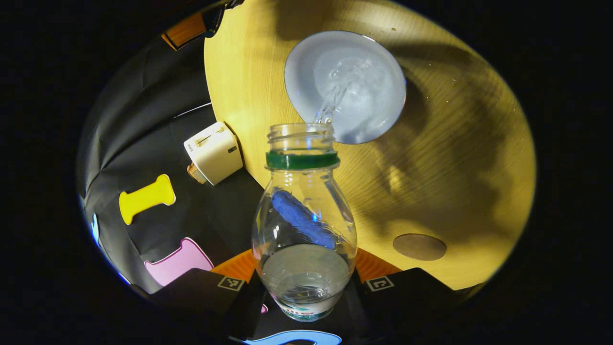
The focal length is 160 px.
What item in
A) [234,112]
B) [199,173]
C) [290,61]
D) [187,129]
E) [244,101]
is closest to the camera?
[290,61]

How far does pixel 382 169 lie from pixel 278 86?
186 millimetres

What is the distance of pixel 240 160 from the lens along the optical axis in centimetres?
51.5

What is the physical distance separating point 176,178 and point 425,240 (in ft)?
2.522

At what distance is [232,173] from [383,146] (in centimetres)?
55.3

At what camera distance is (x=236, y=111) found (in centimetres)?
32.4

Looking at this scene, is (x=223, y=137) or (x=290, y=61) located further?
(x=223, y=137)

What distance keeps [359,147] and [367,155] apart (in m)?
0.013

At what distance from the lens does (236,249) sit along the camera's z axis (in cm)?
37.4

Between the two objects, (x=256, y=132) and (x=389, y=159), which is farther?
(x=256, y=132)

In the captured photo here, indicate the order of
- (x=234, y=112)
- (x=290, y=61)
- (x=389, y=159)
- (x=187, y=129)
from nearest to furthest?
(x=290, y=61), (x=389, y=159), (x=234, y=112), (x=187, y=129)

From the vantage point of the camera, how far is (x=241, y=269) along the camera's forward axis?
75 mm

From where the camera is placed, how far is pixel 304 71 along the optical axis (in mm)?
91

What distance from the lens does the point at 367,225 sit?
25.8 centimetres

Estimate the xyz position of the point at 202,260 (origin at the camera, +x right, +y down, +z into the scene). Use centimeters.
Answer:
(-30.3, 28.5, 30.6)

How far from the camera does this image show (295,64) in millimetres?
86

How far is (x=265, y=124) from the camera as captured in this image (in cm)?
27.1

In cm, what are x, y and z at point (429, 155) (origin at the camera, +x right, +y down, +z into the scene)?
(11.8, -2.1, 11.0)

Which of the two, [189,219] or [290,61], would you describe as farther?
[189,219]

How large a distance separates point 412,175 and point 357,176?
78 mm

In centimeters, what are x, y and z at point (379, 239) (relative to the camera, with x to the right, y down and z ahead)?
(14.8, 14.9, 25.9)

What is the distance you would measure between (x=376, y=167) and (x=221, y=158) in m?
0.439

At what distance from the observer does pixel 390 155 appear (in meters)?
0.145
